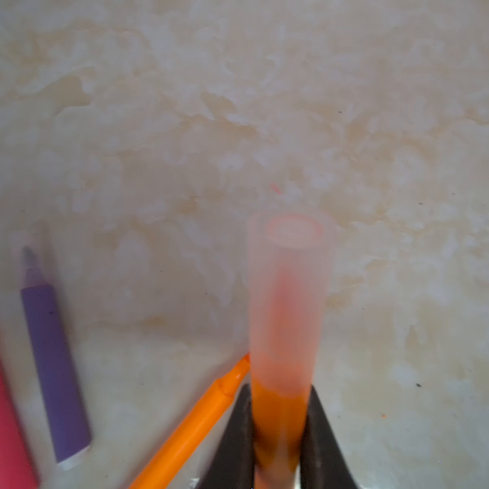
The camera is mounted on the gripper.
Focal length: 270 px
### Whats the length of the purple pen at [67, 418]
12.7 centimetres

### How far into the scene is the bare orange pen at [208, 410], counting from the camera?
15.0 centimetres

